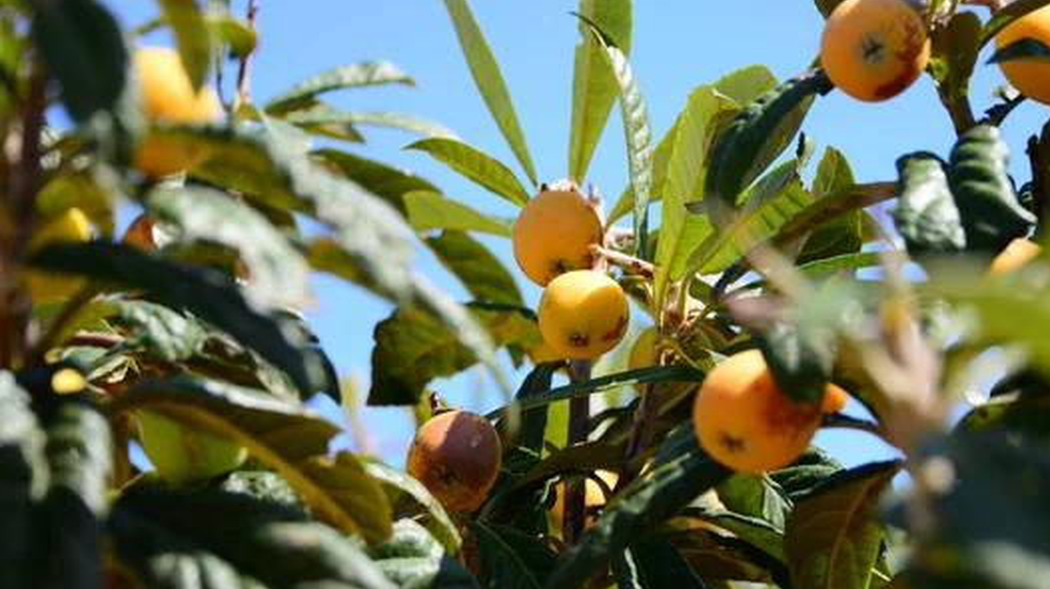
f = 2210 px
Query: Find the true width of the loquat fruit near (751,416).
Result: 0.038 m
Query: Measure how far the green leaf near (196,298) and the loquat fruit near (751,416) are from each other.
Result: 0.171 m
